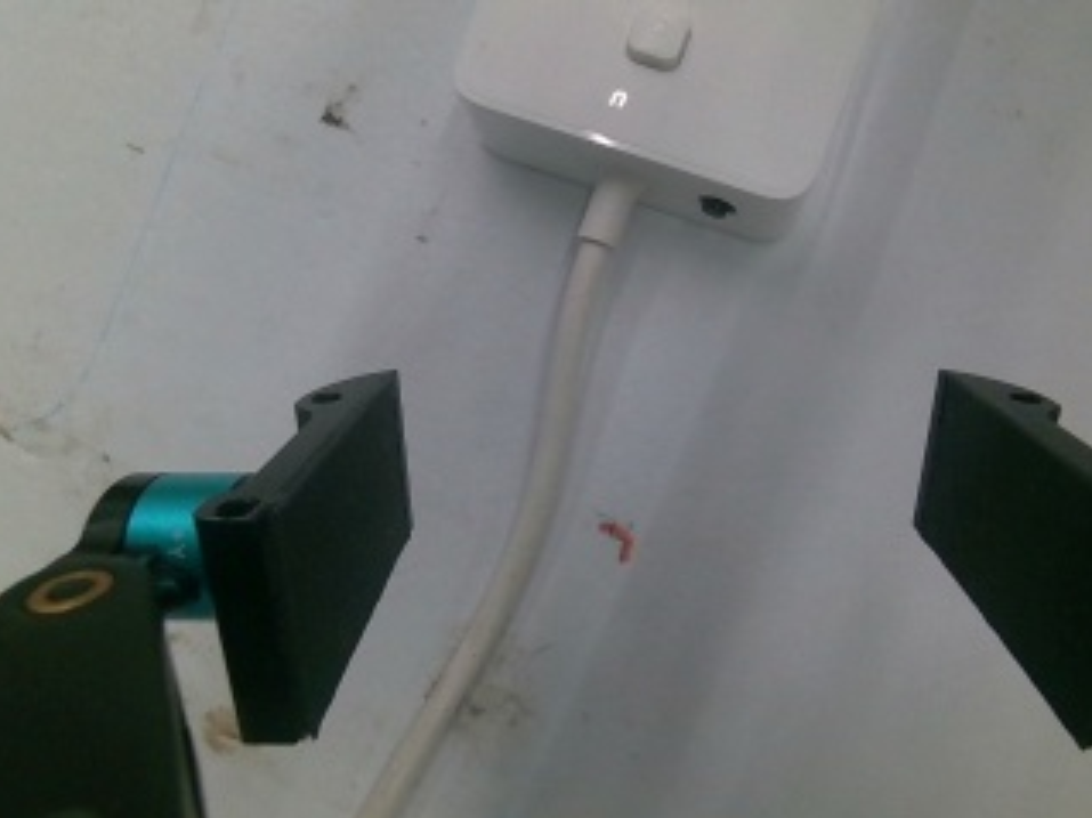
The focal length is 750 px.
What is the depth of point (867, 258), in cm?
18.6
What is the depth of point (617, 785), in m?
0.181
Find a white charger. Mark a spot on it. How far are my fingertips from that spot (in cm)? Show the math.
Where the fingertips would meet: at (662, 460), depth: about 11.4 cm
White charger: at (676, 94), depth: about 16.3 cm
Forward = object depth - fingertip depth = 16.3 - 11.4 = 4.9 cm
Right of the fingertips: about 0.7 cm
Down from the fingertips: about -7.7 cm
Total distance = sqrt(forward^2 + right^2 + down^2) = sqrt(4.9^2 + 0.7^2 + (-7.7)^2) = 9.2 cm
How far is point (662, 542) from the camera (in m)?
0.185
